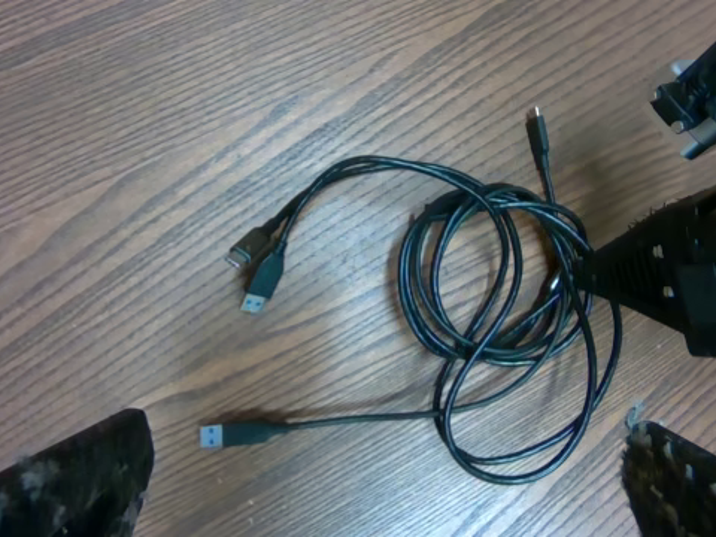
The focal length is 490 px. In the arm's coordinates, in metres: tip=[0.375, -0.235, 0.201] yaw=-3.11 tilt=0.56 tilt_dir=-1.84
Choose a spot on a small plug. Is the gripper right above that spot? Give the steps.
Small plug: at (249, 246)
Spot straight below the gripper: (332, 348)
Offset right in the picture: about -0.050 m
Offset up in the picture: about 0.060 m
Picture right, in the arm's axes = (cos(yaw), sin(yaw)) = (cos(-3.11), sin(-3.11)) = (-1.000, -0.032)
Picture up, in the arm's axes = (-sin(yaw), cos(yaw)) = (0.032, -1.000)
Move = offset right * picture right + offset up * picture up = -0.050 * (-1.000, -0.032) + 0.060 * (0.032, -1.000) = (0.052, -0.058) m
New position = tip + move = (0.375, -0.235) + (0.052, -0.058) = (0.427, -0.293) m
Distance to move = sqrt(0.052^2 + (-0.058)^2) = 0.078 m
Lined up (within 0.02 m)? 0.078 >= 0.02, so no
